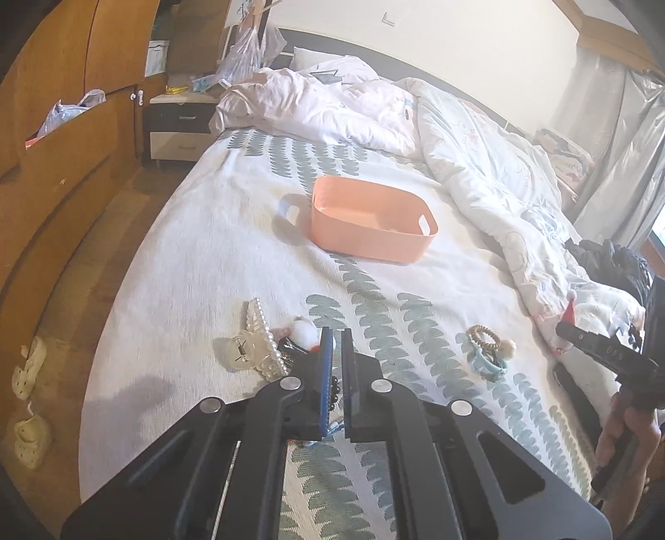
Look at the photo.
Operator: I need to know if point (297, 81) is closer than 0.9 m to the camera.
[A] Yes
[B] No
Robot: A
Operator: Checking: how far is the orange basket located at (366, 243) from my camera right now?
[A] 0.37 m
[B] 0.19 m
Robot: A
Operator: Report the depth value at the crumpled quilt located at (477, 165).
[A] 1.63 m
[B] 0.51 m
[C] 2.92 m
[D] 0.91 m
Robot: D
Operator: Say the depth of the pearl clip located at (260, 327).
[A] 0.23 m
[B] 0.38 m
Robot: A
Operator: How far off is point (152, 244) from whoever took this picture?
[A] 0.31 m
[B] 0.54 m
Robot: A
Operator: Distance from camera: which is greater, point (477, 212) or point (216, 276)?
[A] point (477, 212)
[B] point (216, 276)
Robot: A
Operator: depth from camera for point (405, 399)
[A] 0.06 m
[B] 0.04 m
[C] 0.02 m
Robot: A
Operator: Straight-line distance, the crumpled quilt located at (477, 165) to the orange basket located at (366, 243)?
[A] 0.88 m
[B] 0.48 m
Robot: A
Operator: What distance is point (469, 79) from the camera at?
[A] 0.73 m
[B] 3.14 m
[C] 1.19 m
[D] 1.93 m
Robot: C
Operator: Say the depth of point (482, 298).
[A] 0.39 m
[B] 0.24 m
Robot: A
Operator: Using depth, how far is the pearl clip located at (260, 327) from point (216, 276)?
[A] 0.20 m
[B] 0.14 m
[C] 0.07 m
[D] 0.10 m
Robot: D
